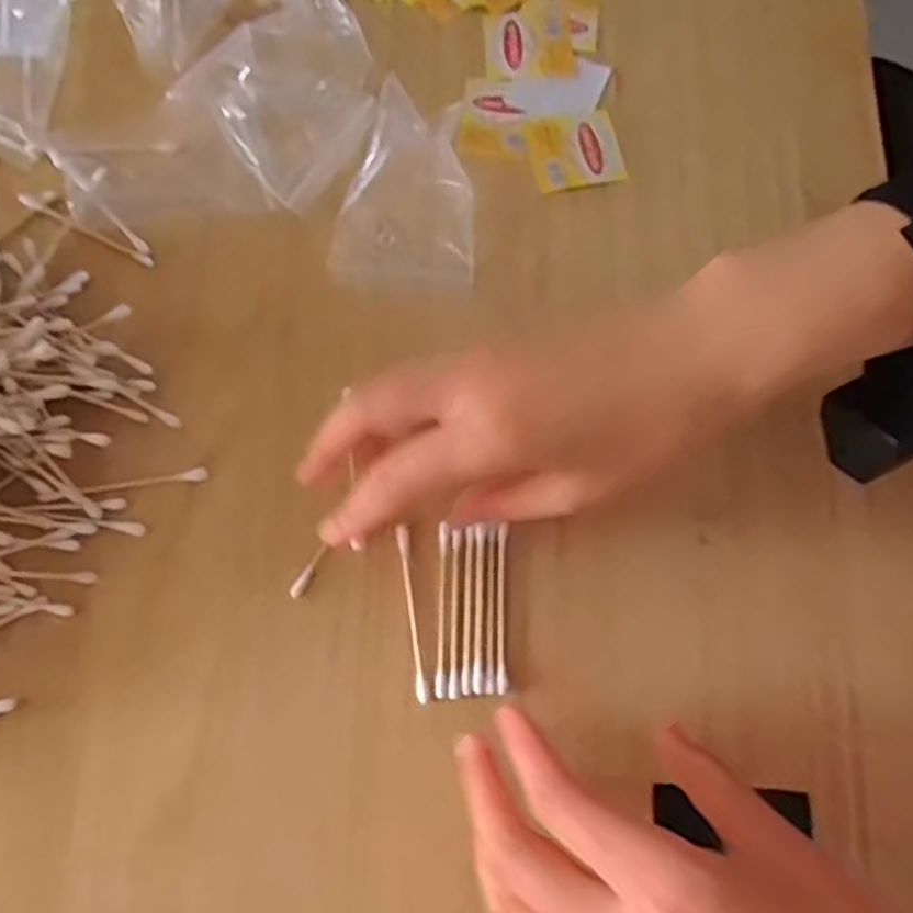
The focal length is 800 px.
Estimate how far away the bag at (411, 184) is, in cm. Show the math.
Opposite edges: (390, 73), (390, 287)
Physical span ≈ 9.8 cm
Apparent span = 287 - 73 = 214 px
Depth = focal length · physical span / apparent span = 800 · 9.8 / 214 = 36.6 cm
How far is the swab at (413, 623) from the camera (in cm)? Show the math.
Opposite edges: (402, 525), (425, 705)
Physical span ≈ 7.5 cm
Apparent span = √((425 - 402)² + (705 - 525)²) = 181 px
Depth = focal length · physical span / apparent span = 800 · 7.5 / 181 = 33.1 cm
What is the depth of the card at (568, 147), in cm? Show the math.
Opposite edges: (528, 159), (619, 144)
Physical span ≈ 4.4 cm
Apparent span = √((619 - 528)² + (159 - 144)²) = 92 px
Depth = focal length · physical span / apparent span = 800 · 4.4 / 92 = 38.3 cm
